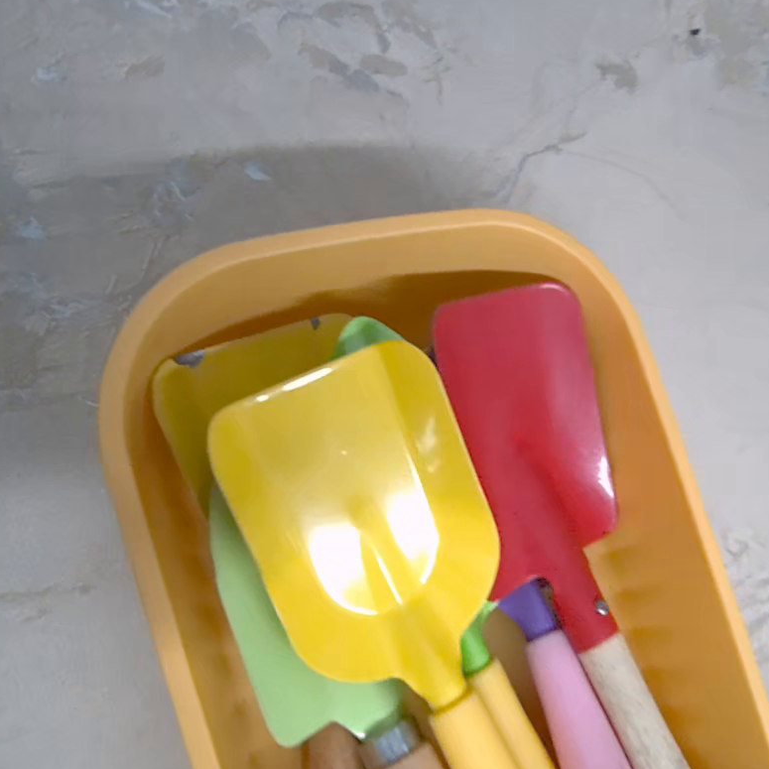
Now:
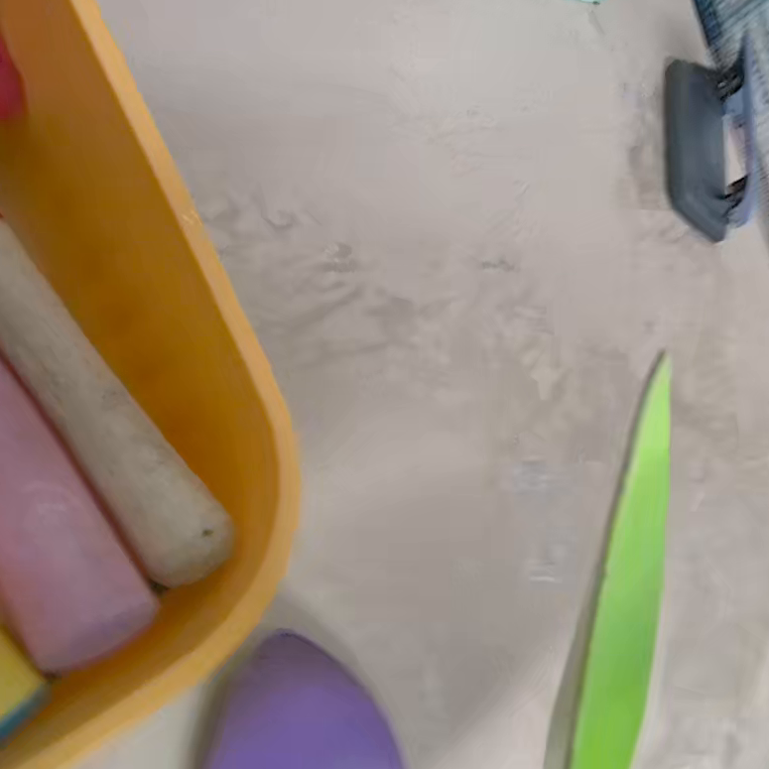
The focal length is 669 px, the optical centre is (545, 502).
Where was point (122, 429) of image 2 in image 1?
out of view
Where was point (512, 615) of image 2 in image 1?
out of view
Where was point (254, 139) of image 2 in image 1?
[727, 488]
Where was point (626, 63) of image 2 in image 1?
out of view
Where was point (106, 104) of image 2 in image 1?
[699, 565]
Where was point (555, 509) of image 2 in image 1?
out of view
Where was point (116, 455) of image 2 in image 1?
out of view
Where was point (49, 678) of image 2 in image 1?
out of view
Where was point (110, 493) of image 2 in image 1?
out of view
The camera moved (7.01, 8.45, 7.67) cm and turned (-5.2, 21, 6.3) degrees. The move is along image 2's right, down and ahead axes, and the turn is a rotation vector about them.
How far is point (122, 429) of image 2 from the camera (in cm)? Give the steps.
Same point in image 1: out of view, so can't triangulate
Depth ≈ 15.7 cm
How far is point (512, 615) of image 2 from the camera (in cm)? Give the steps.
Same point in image 1: out of view, so can't triangulate
Depth ≈ 28.3 cm
